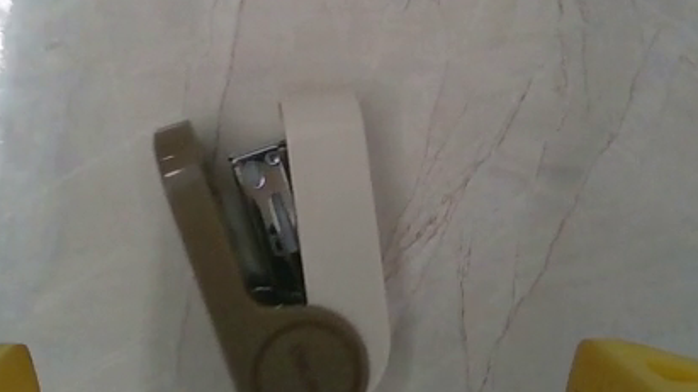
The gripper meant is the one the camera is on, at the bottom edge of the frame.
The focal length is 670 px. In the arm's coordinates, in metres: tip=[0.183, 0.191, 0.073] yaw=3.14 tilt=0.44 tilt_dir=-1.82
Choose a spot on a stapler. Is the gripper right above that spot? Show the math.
Stapler: at (284, 246)
Going straight down, the gripper lands at: (278, 309)
Error right in the picture ≈ 0.003 m
Error up in the picture ≈ 0.010 m
Picture right, in the arm's axes = (cos(yaw), sin(yaw)) = (cos(3.14), sin(3.14)) = (-1.000, 0.002)
Picture up, in the arm's axes = (-sin(yaw), cos(yaw)) = (-0.002, -1.000)
Move = error right · picture right + error up · picture up = 0.003 · (-1.000, 0.002) + 0.010 · (-0.002, -1.000) = (-0.003, -0.010) m
Target = tip + move = (0.183, 0.191) + (-0.003, -0.010) = (0.180, 0.181) m
Distance to move = √((-0.003)² + (-0.010)²) = 0.010 m
Lined up (within 0.02 m)? 0.010 < 0.02, so yes
